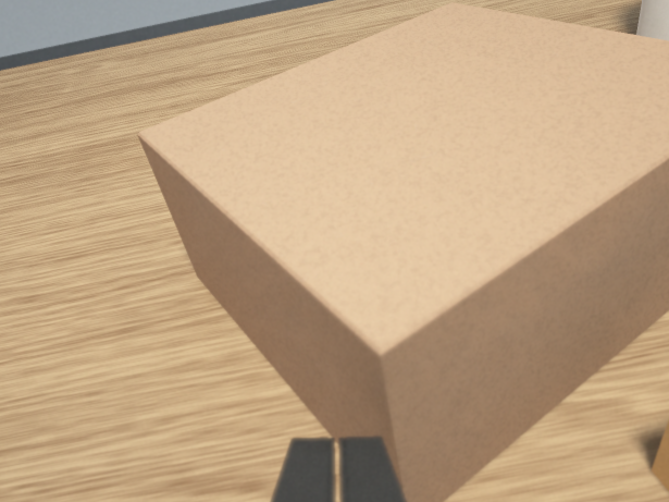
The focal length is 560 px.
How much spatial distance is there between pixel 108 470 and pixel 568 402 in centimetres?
14.6

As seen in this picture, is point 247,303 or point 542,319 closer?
point 542,319

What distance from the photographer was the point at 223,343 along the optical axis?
0.215 meters

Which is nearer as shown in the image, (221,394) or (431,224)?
(431,224)

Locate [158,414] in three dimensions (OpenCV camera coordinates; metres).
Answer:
(-0.061, 0.057, 0.194)

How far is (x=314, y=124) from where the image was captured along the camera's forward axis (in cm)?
18.5

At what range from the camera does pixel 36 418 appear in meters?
0.202

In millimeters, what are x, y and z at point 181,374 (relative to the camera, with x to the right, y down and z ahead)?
(-57, 45, 207)

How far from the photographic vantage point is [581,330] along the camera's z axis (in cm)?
15.6

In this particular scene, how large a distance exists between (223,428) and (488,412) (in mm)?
88

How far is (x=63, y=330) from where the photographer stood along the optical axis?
23.7 centimetres

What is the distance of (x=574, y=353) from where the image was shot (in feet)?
0.526

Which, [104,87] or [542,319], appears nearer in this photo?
[542,319]

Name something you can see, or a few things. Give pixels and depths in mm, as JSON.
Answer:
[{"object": "box", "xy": [438, 224], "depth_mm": 133}]

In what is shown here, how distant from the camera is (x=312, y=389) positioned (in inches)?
6.52

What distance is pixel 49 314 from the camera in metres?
0.247

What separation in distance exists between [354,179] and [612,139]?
6.9 centimetres

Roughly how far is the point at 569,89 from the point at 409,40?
0.080 m
